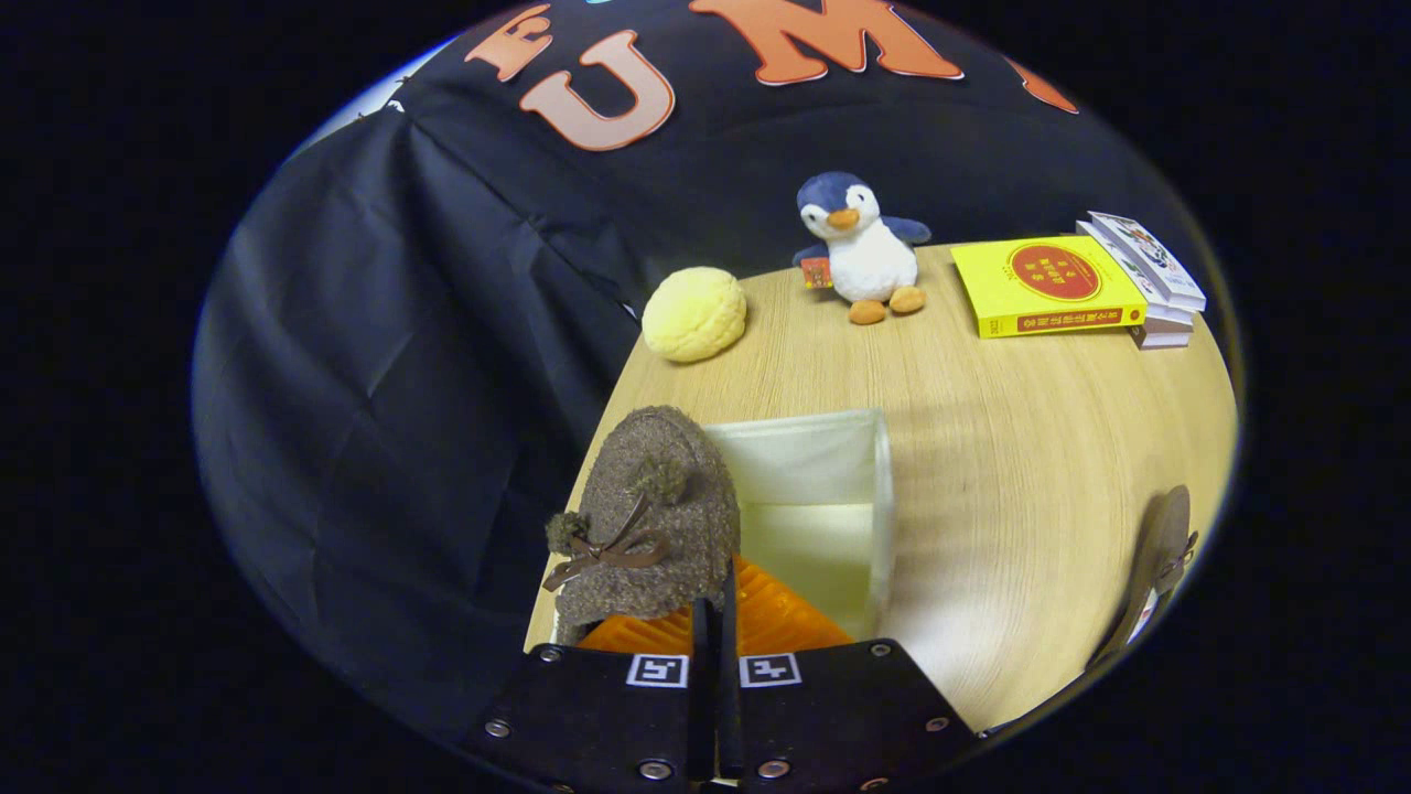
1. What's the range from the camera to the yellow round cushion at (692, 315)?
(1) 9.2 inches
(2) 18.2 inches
2
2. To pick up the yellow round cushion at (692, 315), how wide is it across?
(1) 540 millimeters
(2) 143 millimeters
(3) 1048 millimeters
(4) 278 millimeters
2
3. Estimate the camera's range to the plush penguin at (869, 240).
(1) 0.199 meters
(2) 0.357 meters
2
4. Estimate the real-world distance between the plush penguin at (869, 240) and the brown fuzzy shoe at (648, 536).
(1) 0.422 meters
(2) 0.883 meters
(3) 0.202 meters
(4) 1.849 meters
1
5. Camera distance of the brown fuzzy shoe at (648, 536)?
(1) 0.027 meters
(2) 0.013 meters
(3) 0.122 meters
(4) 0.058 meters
3
